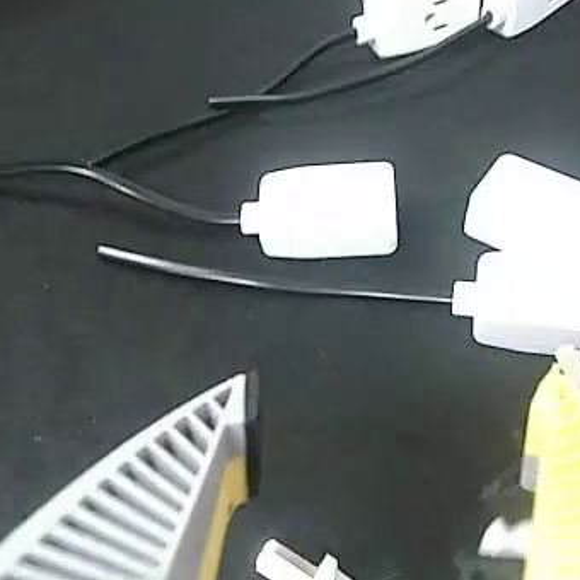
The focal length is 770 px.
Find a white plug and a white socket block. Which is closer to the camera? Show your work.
White plug: pixel (413, 9), depth ≈ 32.9 cm
White socket block: pixel (326, 210), depth ≈ 26.5 cm
Compare the depths: 26.5 < 32.9
Closer to the camera: white socket block
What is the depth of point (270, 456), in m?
0.236
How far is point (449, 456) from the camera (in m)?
0.234
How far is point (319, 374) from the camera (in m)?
0.251
